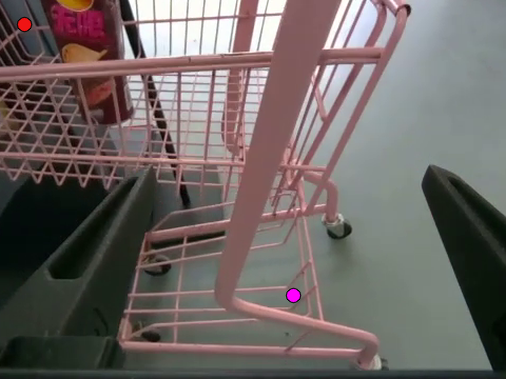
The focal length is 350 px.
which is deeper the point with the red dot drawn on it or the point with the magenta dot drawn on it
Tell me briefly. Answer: The point with the magenta dot drawn on it, I'd say.
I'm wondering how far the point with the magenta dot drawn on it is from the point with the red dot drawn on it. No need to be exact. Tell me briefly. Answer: Roughly 67 cm in a straight line.
